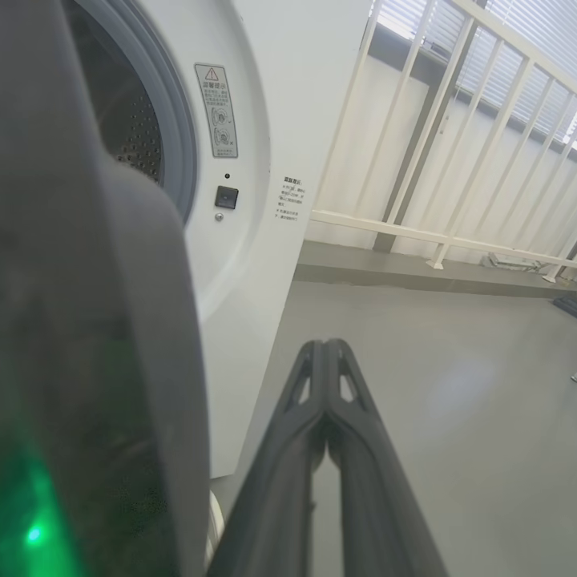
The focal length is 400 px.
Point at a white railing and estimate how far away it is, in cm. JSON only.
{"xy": [522, 221], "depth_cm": 180.8}
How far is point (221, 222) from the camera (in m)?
0.405
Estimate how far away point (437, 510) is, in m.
0.685
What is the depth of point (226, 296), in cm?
43.6
